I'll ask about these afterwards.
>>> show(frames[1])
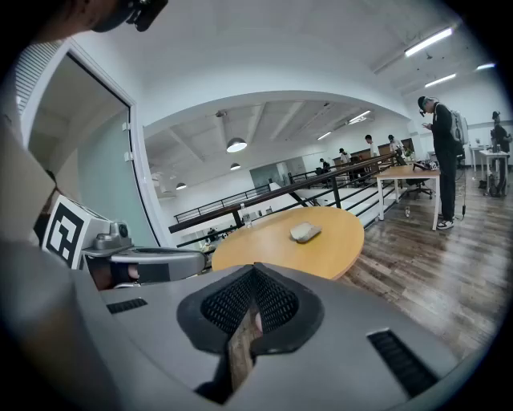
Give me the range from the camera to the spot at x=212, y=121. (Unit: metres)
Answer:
Around 3.37 m.
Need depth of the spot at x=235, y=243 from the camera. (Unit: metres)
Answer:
Looks like 0.86 m.
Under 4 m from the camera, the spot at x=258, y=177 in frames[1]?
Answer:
nope
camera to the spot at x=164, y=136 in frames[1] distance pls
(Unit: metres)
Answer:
The depth is 2.91 m.
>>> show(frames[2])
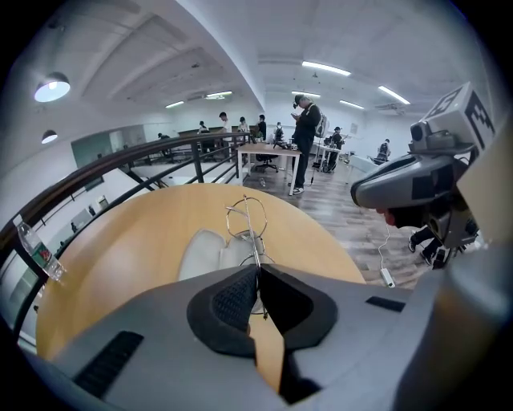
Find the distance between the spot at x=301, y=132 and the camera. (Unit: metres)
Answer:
About 1.77 m.
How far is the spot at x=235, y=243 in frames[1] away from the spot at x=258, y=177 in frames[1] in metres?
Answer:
It comes to 6.19 m.
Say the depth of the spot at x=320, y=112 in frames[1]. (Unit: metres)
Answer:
It's roughly 4.05 m from the lens.
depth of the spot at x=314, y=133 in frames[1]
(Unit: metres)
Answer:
It's about 6.47 m away.
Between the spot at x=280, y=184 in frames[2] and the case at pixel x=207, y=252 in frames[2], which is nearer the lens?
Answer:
The case at pixel x=207, y=252 in frames[2], it seems.
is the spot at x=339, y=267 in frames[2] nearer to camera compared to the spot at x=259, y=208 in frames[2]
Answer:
yep
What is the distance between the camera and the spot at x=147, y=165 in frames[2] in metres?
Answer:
Somewhere near 3.78 m.
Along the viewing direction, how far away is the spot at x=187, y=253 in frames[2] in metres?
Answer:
That's 0.19 m.
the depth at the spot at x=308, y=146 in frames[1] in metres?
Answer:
The depth is 6.94 m.
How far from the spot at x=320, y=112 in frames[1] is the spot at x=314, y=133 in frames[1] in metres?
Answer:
2.61 m or so.
